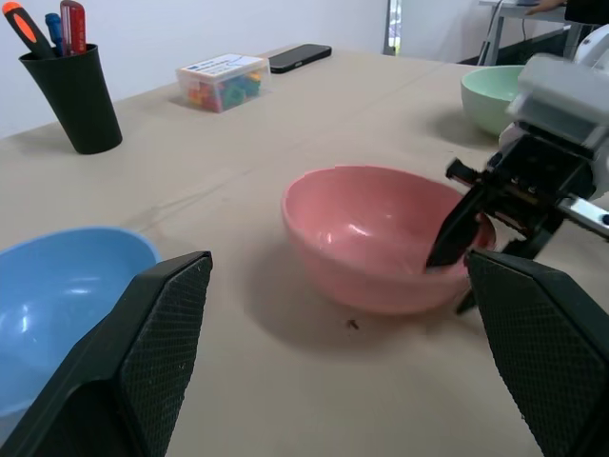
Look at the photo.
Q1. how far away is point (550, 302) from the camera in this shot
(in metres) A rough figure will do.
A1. It's 0.07 metres away.

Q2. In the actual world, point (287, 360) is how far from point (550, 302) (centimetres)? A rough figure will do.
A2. Close to 19 centimetres.

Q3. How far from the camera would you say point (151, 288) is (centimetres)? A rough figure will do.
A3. About 7 centimetres from the camera.

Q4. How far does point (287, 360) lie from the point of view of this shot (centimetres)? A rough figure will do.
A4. Roughly 24 centimetres from the viewpoint.

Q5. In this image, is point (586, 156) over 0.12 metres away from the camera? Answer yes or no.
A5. Yes.

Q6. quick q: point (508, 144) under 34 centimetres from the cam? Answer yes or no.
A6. Yes.

